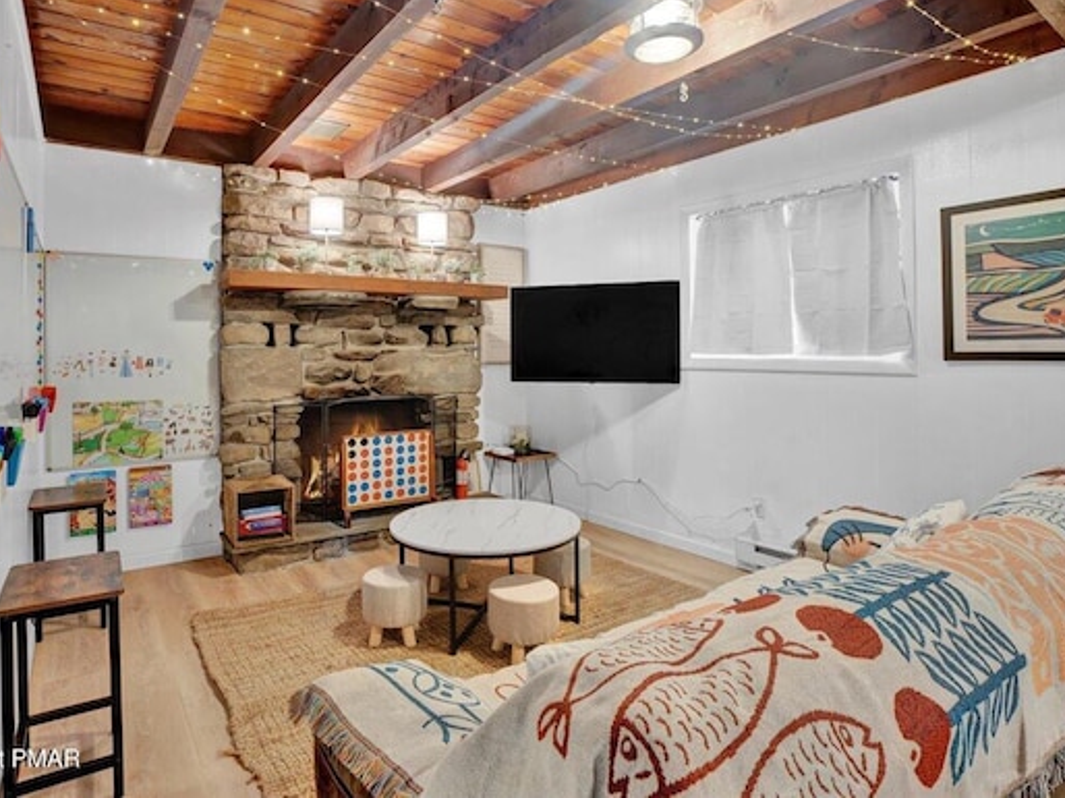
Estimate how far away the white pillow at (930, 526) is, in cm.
211.0
